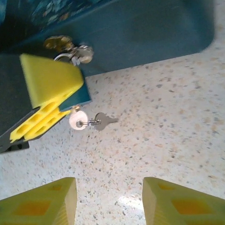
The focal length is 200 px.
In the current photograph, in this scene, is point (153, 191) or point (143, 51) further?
point (143, 51)

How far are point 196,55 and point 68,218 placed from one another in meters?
0.146

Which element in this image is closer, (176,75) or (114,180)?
(176,75)

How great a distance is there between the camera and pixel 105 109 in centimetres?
21.0

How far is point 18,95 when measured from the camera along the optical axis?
11.8 centimetres

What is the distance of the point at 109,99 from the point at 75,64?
0.238 ft

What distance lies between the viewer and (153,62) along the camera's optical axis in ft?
0.559

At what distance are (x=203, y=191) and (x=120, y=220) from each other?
0.085 m

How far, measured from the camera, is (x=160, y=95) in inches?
6.94

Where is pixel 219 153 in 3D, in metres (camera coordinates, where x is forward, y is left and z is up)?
(0.148, -0.078, -0.030)

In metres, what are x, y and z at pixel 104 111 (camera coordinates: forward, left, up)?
(0.211, 0.009, 0.002)

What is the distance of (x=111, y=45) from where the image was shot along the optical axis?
13.9 centimetres

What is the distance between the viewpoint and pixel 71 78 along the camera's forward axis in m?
0.135

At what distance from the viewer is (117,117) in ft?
0.660

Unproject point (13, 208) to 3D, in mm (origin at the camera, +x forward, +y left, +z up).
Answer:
(65, 33, -32)

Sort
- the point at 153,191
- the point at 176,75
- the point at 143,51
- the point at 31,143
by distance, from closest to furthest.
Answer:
the point at 153,191, the point at 143,51, the point at 176,75, the point at 31,143

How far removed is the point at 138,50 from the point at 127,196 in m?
0.132

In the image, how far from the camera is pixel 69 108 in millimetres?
140

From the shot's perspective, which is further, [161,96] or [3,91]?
[161,96]

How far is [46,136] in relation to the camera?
26.5 cm

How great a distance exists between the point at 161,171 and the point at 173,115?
48 millimetres

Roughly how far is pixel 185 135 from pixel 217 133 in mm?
23

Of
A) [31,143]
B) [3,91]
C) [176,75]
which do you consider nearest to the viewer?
[3,91]
